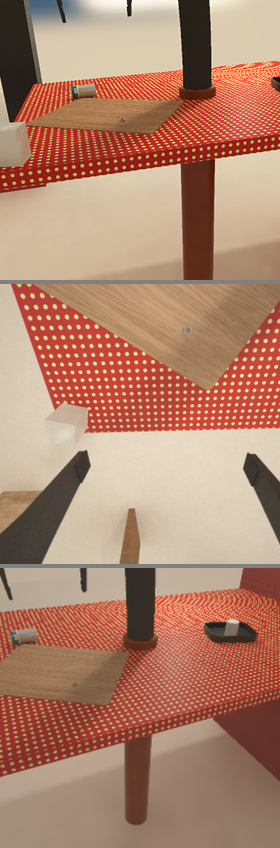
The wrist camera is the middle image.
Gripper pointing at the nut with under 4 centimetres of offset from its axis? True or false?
False

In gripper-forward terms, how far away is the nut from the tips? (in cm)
18.3 centimetres

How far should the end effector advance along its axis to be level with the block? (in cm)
13.3 centimetres

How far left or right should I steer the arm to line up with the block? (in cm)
14.0 centimetres to the left

